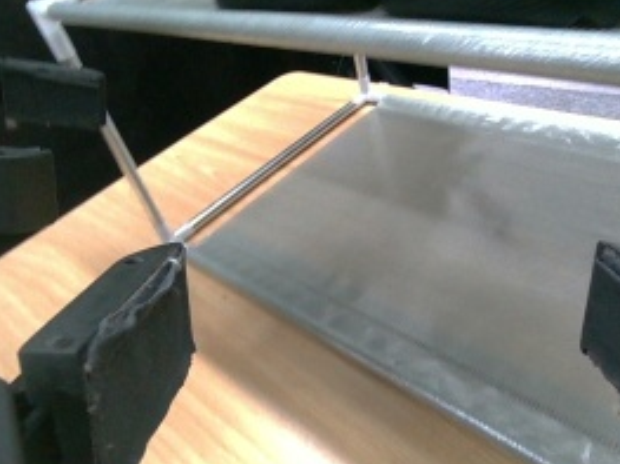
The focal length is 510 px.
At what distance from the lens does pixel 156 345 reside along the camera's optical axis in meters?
0.081

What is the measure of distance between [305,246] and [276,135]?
0.648ft

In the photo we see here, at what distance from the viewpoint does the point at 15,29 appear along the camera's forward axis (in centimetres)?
113.7

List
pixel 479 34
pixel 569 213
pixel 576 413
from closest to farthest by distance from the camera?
pixel 479 34
pixel 576 413
pixel 569 213

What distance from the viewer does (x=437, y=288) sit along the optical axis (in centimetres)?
32.2

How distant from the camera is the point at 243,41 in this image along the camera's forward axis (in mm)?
187

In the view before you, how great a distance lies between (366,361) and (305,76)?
454 mm

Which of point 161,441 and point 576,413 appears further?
point 161,441

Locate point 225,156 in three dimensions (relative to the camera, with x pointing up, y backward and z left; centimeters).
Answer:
(7.9, -54.6, 8.8)

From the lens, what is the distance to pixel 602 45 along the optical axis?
10.2 cm

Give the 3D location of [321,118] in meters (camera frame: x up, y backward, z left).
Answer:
(0.121, -0.551, -0.014)

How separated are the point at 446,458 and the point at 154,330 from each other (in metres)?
0.208

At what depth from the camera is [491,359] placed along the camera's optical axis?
27.4 centimetres

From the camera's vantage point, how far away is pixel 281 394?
29.9cm

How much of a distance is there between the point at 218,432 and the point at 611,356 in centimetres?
24.9

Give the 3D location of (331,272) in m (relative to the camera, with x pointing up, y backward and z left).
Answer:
(-0.028, -0.362, -0.016)

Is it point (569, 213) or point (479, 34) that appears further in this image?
point (569, 213)

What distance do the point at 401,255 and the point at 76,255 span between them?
30.2 centimetres

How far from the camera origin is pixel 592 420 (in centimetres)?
23.3

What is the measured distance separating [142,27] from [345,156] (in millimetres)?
264

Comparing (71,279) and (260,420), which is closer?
(260,420)

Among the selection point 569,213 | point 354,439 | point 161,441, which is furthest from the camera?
point 569,213

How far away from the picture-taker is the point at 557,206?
1.138 ft
